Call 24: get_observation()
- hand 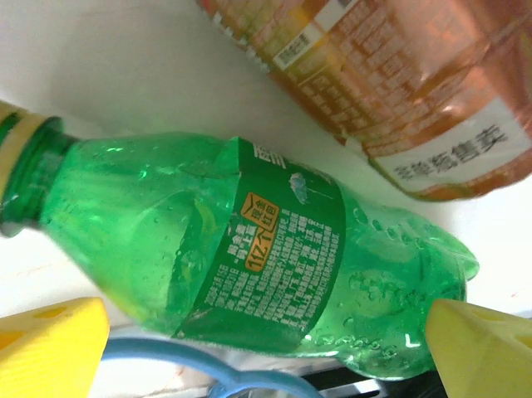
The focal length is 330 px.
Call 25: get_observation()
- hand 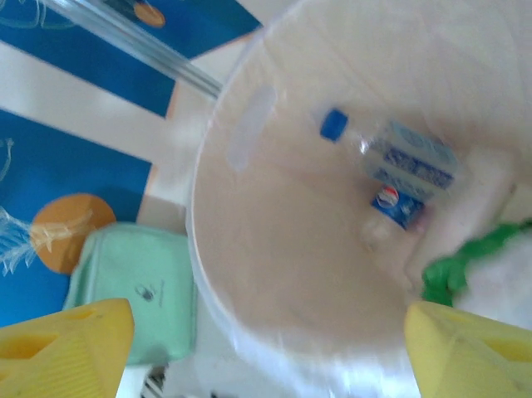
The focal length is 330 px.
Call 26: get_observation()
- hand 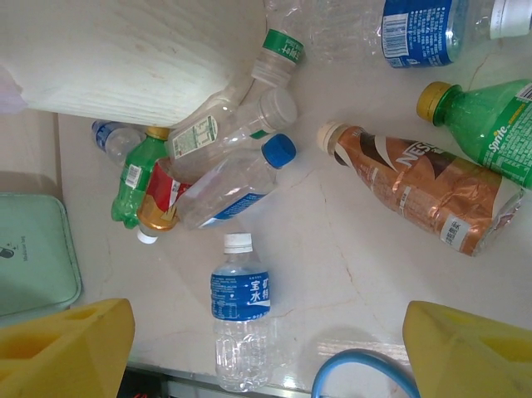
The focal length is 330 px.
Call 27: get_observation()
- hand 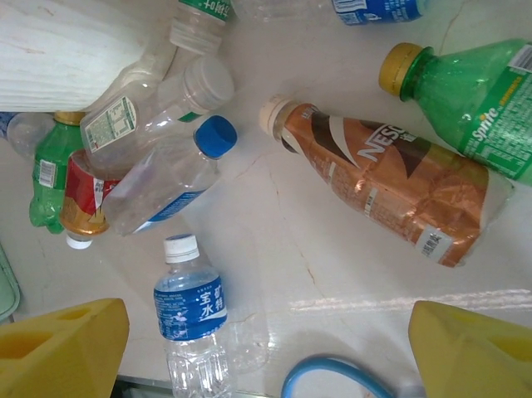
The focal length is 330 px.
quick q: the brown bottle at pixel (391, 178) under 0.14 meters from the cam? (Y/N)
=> N.
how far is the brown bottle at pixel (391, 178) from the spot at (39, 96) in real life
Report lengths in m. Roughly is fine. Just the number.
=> 0.28
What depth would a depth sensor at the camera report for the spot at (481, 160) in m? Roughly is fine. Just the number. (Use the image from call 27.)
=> 0.17
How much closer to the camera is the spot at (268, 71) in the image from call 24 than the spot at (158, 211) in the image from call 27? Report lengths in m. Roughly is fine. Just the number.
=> 0.22
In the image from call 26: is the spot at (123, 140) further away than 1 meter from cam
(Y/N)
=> N.
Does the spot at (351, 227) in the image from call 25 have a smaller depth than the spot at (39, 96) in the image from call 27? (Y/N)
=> N.
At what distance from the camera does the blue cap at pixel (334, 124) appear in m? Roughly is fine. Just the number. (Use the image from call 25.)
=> 0.34
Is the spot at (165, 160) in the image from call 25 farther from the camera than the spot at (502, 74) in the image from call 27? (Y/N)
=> Y.
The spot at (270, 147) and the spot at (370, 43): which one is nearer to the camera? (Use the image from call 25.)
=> spot at (370, 43)
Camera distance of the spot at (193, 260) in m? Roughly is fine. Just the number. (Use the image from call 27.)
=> 0.30
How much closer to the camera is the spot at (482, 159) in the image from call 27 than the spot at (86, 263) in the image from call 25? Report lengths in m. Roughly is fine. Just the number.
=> 0.42
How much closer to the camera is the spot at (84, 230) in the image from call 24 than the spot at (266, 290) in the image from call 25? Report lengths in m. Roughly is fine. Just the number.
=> 0.20
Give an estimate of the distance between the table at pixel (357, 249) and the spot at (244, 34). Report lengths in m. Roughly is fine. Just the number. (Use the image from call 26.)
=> 0.26
